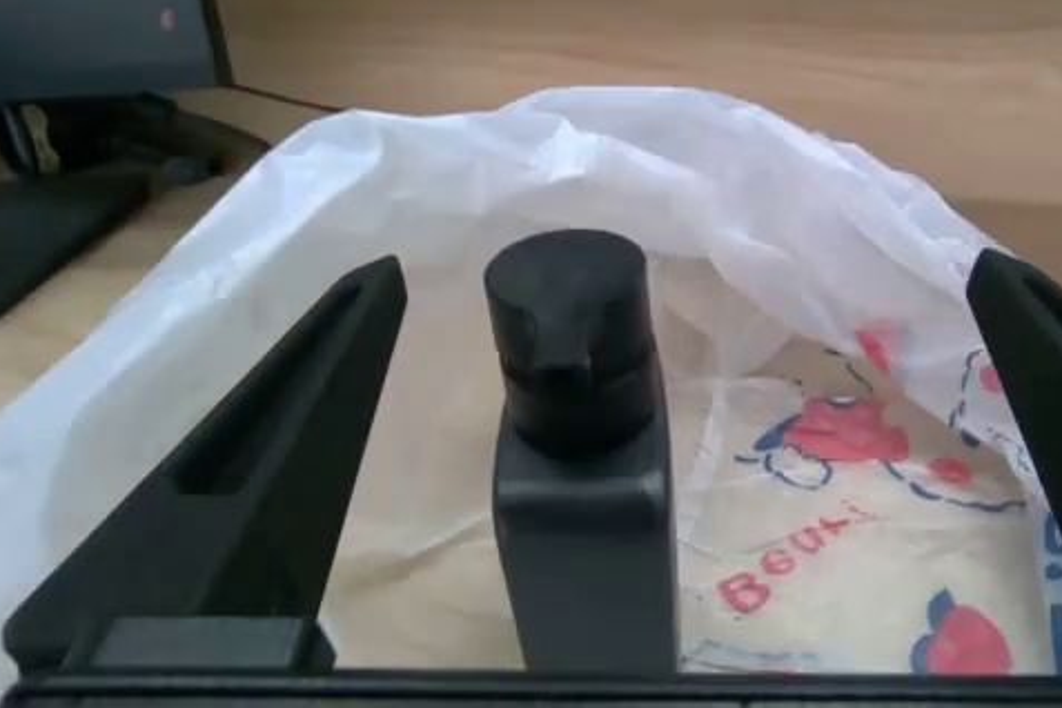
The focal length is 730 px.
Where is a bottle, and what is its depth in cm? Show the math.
Location: (584, 526)
Endpoints: (497, 456), (669, 450)
Size in pixels = √((669 − 497)² + (456 − 450)²) = 172 px
Real size ≈ 3.5 cm
Distance from the camera = focal length × real size / size in pixels = 730 × 3.5 / 172 = 14.9 cm
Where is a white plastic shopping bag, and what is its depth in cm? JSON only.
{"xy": [860, 493], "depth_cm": 26.5}
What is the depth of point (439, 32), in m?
0.477
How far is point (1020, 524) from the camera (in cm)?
24.2
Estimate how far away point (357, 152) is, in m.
0.190
